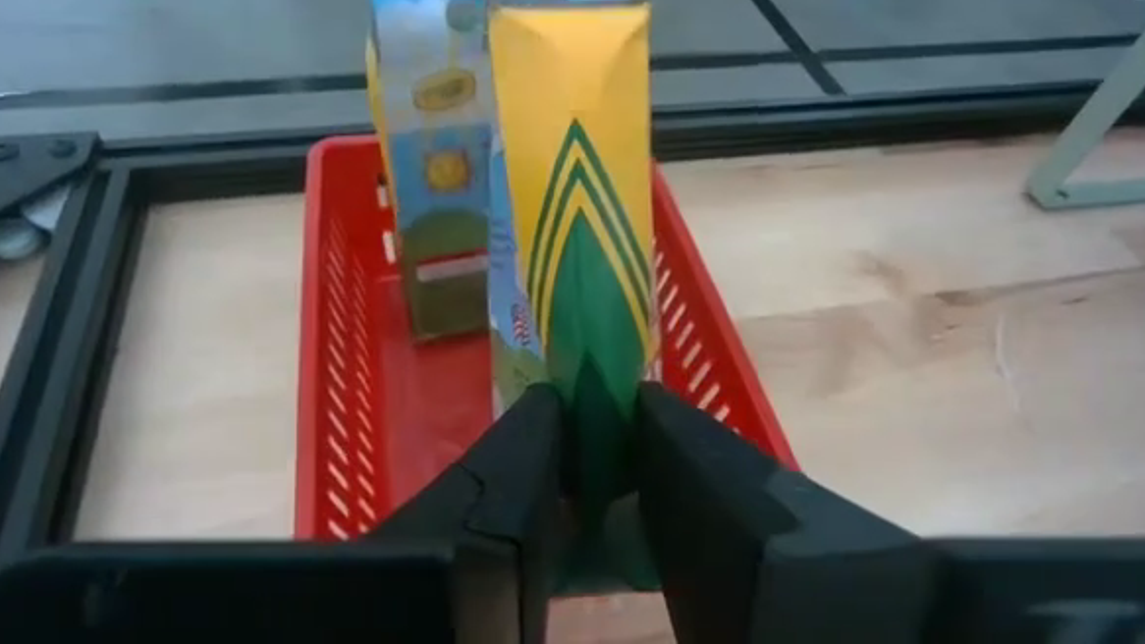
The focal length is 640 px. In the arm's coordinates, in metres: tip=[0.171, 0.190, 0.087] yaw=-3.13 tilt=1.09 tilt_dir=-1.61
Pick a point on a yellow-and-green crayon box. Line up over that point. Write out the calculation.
Yellow-and-green crayon box: at (568, 195)
Where the gripper would land: (601, 407)
Offset right in the picture ≈ -0.009 m
Offset up in the picture ≈ 0.015 m
Picture right, in the arm's axes = (cos(yaw), sin(yaw)) = (cos(-3.13), sin(-3.13)) = (-1.000, -0.012)
Picture up, in the arm's axes = (-sin(yaw), cos(yaw)) = (0.012, -1.000)
Move = offset right × picture right + offset up × picture up = -0.009 × (-1.000, -0.012) + 0.015 × (0.012, -1.000) = (0.009, -0.015) m
Target = tip + move = (0.171, 0.190) + (0.009, -0.015) = (0.180, 0.175) m
Length of the move = √(0.009² + (-0.015)²) = 0.017 m
Already lined up (within 0.02 m)? 0.017 < 0.02, so yes
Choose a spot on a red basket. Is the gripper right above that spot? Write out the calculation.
Red basket: at (332, 352)
Where the gripper would land: (601, 407)
Offset right in the picture ≈ -0.062 m
Offset up in the picture ≈ 0.046 m
Picture right, in the arm's axes = (cos(yaw), sin(yaw)) = (cos(-3.13), sin(-3.13)) = (-1.000, -0.012)
Picture up, in the arm's axes = (-sin(yaw), cos(yaw)) = (0.012, -1.000)
Move = offset right × picture right + offset up × picture up = -0.062 × (-1.000, -0.012) + 0.046 × (0.012, -1.000) = (0.063, -0.045) m
Target = tip + move = (0.171, 0.190) + (0.063, -0.045) = (0.234, 0.145) m
Length of the move = √(0.063² + (-0.045)²) = 0.077 m
Lined up (within 0.02 m)? 0.077 ≥ 0.02, so no
